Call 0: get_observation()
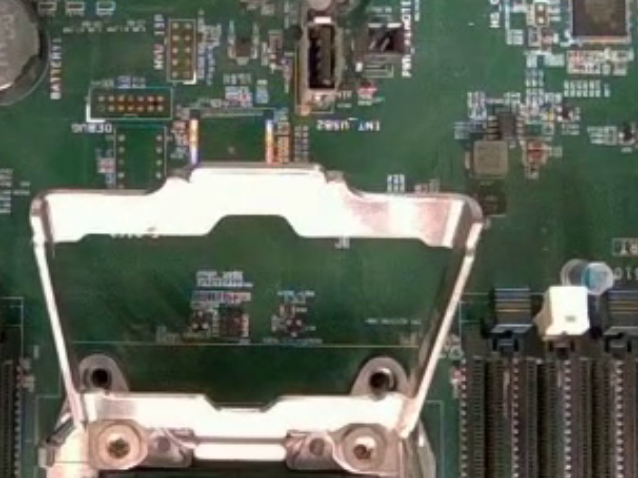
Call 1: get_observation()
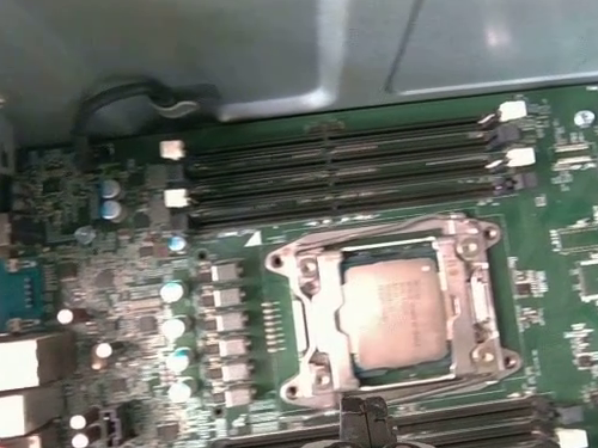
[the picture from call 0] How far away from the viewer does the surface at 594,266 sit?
About 0.165 m

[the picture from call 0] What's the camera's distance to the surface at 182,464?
About 0.156 m

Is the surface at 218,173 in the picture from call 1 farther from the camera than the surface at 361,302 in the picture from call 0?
Yes

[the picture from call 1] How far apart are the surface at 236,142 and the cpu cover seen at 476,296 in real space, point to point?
About 0.124 m

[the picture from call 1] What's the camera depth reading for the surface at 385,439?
About 0.123 m

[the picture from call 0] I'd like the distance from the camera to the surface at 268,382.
About 0.165 m

